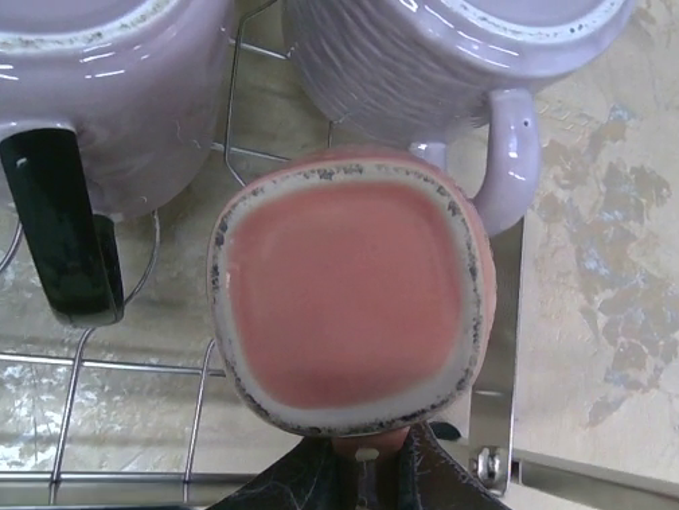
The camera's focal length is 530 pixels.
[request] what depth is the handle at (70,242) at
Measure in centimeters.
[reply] 11.1 cm
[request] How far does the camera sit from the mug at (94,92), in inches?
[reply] 3.9 in
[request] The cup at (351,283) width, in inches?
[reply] 1.9 in
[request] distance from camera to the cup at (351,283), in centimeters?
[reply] 8.7 cm
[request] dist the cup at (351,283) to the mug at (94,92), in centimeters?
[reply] 6.4 cm
